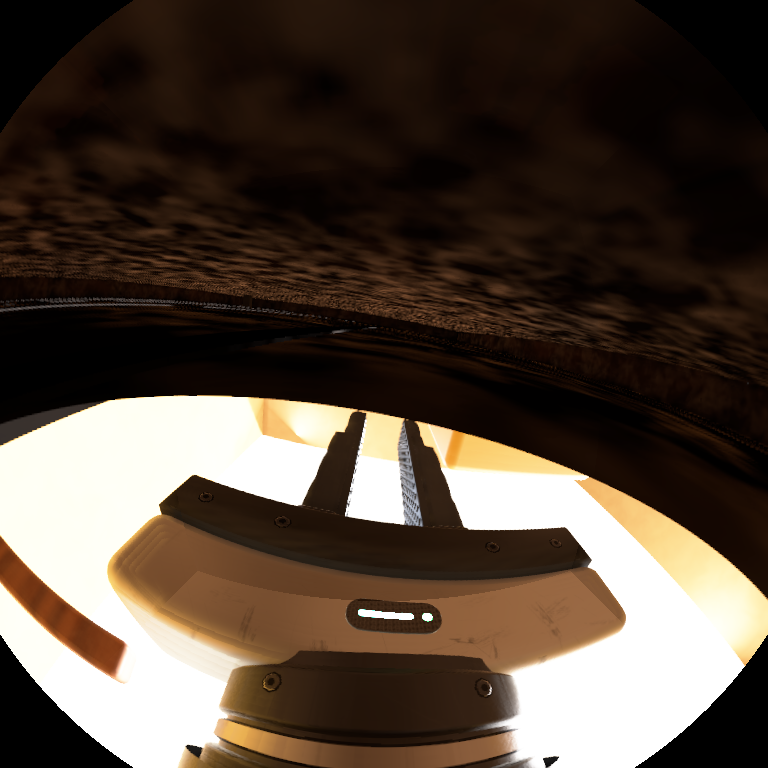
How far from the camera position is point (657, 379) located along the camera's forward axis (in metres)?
0.355

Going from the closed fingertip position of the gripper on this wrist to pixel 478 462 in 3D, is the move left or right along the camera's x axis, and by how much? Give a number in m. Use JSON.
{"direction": "right", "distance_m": 0.083}

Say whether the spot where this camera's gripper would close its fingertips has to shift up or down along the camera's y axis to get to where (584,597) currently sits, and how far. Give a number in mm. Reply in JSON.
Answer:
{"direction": "down", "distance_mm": 19}

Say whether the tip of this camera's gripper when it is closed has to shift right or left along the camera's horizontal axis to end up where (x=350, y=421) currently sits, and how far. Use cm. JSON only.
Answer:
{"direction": "left", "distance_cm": 2.1}

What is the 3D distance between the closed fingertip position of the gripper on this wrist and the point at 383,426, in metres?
3.151

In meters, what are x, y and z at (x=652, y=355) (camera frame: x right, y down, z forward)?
(0.484, -0.051, 0.328)

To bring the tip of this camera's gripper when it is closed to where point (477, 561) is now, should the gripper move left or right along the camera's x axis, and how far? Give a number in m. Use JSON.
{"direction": "right", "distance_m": 0.026}

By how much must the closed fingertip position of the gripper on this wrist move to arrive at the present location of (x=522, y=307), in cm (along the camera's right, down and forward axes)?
(19.9, -14.4, 14.6)

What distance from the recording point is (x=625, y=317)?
201mm

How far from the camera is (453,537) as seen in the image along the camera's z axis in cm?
6.9

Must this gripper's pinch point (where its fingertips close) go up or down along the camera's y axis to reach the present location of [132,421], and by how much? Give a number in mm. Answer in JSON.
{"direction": "down", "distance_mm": 182}

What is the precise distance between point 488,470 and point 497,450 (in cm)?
2.1

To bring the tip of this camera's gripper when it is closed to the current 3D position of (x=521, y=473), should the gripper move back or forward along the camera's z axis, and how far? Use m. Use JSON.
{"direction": "forward", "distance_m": 0.022}

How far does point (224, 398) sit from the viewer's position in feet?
7.425

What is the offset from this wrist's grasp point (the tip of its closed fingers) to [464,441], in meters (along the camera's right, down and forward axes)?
(0.068, 0.013, 0.014)

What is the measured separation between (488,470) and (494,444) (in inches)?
1.02

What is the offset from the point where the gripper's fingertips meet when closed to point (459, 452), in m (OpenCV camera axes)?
(0.065, 0.023, 0.017)

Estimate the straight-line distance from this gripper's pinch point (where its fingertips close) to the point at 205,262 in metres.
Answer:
0.424

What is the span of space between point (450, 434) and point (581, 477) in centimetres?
16.4

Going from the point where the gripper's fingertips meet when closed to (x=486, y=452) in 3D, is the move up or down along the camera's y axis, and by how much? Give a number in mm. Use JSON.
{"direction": "down", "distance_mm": 24}
